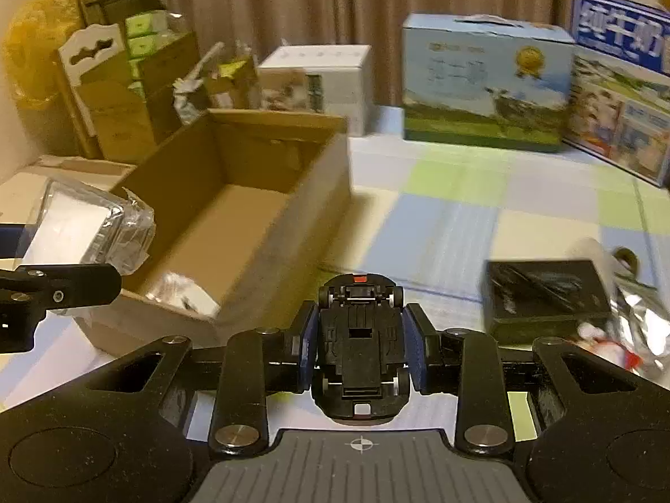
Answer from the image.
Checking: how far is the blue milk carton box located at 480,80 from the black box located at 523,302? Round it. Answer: 39 centimeters.
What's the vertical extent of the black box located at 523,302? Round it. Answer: 5 centimeters.
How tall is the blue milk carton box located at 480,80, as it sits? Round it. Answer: 21 centimeters.
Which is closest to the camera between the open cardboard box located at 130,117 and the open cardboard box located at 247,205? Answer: The open cardboard box located at 247,205.
